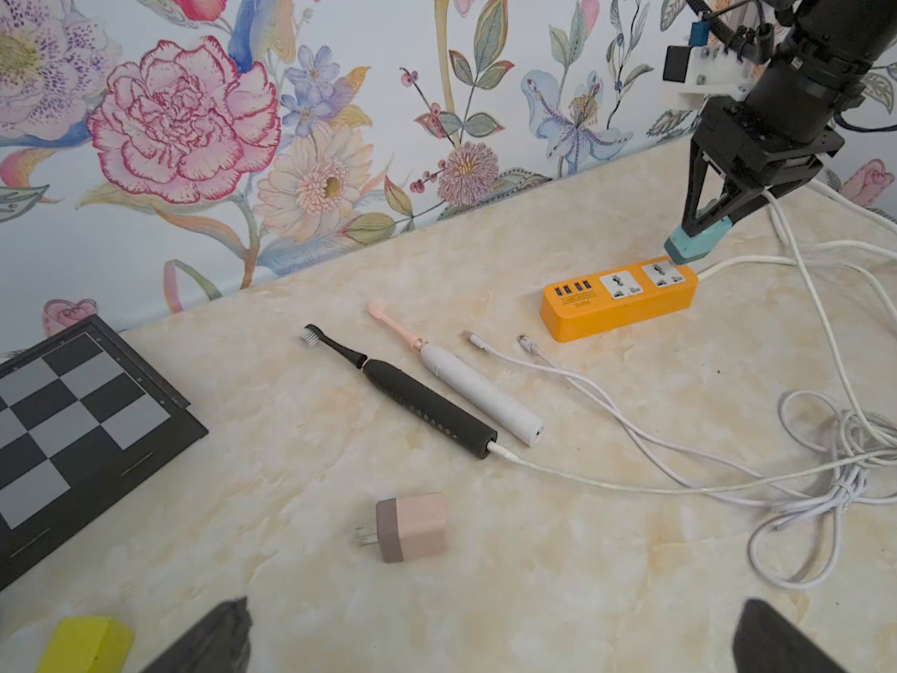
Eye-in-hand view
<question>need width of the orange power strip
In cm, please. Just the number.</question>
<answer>5.4</answer>
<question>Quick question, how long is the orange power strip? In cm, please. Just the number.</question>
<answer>16.5</answer>
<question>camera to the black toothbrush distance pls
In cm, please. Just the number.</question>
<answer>42.4</answer>
